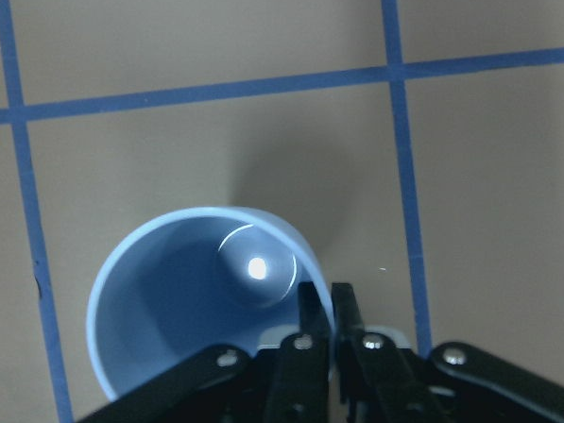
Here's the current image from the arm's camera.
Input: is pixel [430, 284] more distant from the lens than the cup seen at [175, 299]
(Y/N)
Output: Y
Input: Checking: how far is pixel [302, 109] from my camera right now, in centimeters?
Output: 27.5 centimeters
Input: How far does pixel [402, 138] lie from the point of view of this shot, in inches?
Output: 10.8 inches
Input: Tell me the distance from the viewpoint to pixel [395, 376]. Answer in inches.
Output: 3.9 inches
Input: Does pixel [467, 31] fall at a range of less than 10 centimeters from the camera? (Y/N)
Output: N
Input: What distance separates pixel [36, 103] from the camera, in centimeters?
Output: 27.8 centimeters
